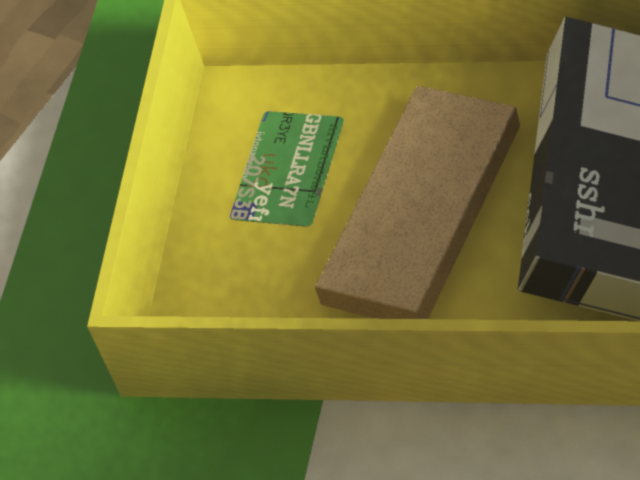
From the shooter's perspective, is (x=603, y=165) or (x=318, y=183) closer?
(x=603, y=165)

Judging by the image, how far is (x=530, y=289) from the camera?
1.489 m

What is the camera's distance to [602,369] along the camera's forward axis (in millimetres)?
1453

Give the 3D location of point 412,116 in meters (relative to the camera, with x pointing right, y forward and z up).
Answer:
(0.057, 1.607, 0.076)

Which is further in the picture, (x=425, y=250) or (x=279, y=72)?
(x=279, y=72)

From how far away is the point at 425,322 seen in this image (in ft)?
4.759

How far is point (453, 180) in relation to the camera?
1.571m

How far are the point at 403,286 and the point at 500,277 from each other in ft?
0.198

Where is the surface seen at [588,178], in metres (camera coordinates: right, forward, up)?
(0.155, 1.499, 0.035)

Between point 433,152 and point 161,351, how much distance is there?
21.5 cm

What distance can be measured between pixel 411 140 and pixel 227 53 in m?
0.155

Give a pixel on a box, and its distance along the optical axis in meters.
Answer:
[418, 206], 1.565 meters

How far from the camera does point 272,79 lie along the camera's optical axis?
167.5 centimetres

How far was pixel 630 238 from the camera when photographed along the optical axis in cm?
148.3

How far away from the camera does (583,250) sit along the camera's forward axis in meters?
1.471

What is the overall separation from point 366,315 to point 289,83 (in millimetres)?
196

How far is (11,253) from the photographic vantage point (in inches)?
64.53

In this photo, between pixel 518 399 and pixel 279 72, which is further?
pixel 279 72
